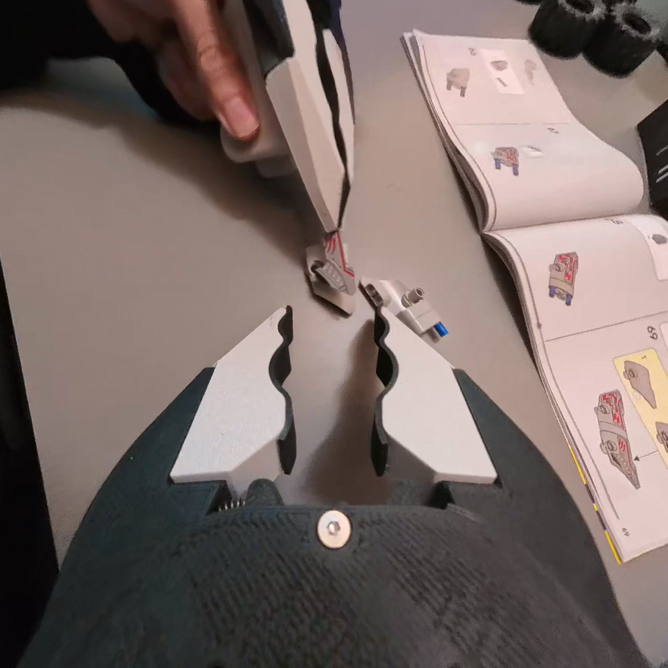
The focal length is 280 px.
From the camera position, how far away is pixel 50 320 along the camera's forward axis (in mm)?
139

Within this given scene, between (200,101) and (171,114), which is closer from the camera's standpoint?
(200,101)

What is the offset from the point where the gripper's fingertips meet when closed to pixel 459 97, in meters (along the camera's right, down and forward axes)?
(0.100, -0.175, 0.072)

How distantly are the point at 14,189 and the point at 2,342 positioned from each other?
0.088 meters

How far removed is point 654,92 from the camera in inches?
10.52

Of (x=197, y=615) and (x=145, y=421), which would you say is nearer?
(x=197, y=615)

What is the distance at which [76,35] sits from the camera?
0.498 feet

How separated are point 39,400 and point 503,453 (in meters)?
0.186

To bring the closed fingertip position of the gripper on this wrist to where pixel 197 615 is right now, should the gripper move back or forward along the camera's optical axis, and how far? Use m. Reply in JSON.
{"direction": "back", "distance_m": 0.112}

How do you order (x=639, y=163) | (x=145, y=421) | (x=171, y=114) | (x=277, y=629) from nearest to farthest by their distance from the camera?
1. (x=277, y=629)
2. (x=145, y=421)
3. (x=171, y=114)
4. (x=639, y=163)

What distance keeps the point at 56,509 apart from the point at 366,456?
13.5 centimetres

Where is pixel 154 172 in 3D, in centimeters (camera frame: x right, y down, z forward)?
(-10.9, -9.9, 17.1)

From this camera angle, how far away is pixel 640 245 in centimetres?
18.4

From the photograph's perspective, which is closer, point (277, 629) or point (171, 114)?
point (277, 629)

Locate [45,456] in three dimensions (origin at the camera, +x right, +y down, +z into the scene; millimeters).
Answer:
(-126, 54, 122)

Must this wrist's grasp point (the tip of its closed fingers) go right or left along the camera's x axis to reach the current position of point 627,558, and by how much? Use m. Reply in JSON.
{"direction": "right", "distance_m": 0.148}

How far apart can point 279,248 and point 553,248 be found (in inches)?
6.72

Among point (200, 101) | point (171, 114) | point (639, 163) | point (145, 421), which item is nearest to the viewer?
point (145, 421)

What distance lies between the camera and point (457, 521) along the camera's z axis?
0.167ft

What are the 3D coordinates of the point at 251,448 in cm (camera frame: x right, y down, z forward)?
(-2.0, 2.8, 6.7)

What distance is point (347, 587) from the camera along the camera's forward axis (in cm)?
4.3

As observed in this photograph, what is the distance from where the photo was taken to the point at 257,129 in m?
0.133

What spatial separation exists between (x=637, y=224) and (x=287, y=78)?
0.241 meters

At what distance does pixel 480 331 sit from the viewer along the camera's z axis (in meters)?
0.170

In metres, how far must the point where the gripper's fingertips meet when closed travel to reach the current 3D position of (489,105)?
0.224

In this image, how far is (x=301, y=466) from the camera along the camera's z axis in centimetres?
13.5

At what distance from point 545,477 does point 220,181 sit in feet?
0.680
